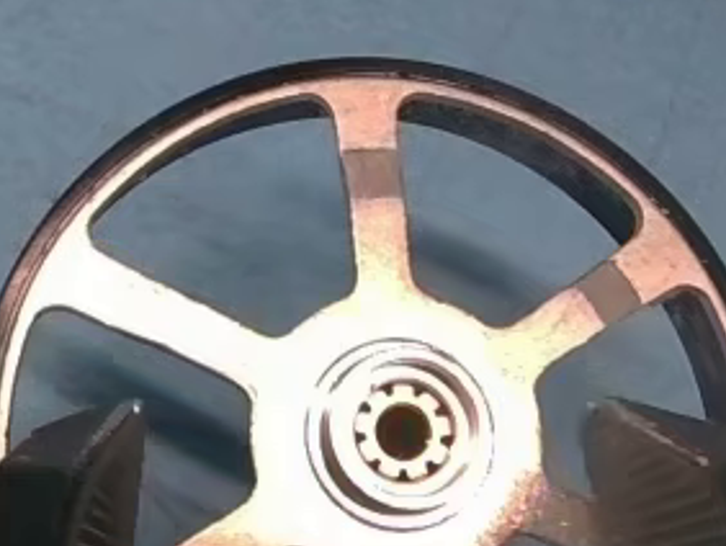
depth reading for point (127, 431) (centimetres): 9.6
farther item, point (513, 256) vs point (523, 364): point (513, 256)
depth reading for point (330, 477) (centimetres): 10.2
point (176, 251) distance from lens (centimetres): 14.4
